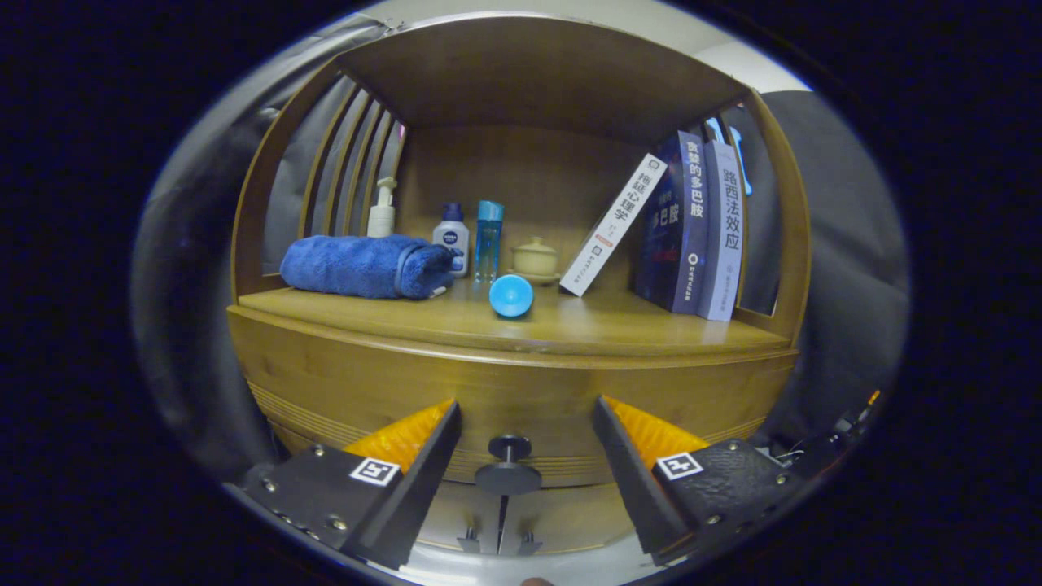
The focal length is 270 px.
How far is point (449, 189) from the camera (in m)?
0.467
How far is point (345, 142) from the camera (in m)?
0.244
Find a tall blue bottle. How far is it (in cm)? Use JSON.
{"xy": [488, 240], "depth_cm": 40.3}
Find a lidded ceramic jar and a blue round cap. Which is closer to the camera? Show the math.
Lidded ceramic jar: pixel (535, 259), depth ≈ 39.1 cm
Blue round cap: pixel (511, 295), depth ≈ 18.6 cm
Compare the depths: 18.6 < 39.1
Closer: blue round cap
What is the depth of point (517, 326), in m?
0.176
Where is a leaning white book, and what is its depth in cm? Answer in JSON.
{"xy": [612, 225], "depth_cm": 31.1}
